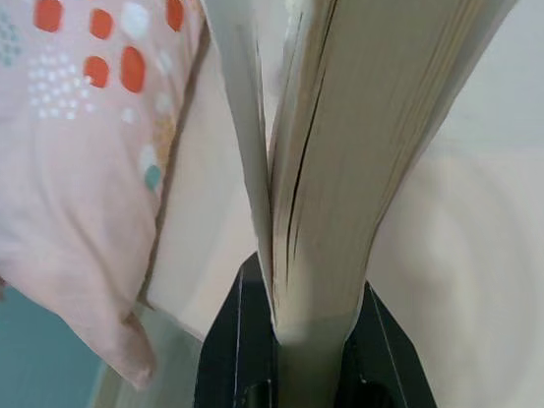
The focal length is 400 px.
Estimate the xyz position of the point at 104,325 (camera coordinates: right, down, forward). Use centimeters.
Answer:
(-15.1, 11.0, 35.4)

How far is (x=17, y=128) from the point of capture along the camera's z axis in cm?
32.7

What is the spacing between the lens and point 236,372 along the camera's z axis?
0.063 metres

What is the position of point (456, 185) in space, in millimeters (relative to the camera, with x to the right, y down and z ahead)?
(120, -12, 260)

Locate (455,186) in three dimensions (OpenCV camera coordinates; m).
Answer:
(0.119, -0.012, 0.260)

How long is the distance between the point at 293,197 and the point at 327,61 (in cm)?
2.0

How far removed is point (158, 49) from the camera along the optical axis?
0.348 m

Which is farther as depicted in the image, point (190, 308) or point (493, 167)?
point (190, 308)

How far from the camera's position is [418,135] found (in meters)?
0.061

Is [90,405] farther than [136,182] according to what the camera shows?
Yes

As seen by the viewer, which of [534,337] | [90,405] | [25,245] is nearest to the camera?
[534,337]

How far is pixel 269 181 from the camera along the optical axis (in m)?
0.065

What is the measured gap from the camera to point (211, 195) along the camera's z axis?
375mm

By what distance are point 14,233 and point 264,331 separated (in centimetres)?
33.4

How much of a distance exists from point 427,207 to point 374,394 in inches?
8.71

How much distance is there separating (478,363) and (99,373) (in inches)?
38.59

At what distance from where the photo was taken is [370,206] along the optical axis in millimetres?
62

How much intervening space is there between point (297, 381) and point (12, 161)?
34.3 cm

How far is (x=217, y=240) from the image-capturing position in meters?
0.358

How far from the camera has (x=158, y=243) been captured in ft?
1.312

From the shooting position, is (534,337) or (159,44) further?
(159,44)

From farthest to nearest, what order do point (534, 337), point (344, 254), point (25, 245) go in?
point (25, 245) > point (534, 337) > point (344, 254)

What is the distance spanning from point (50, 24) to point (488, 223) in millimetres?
362
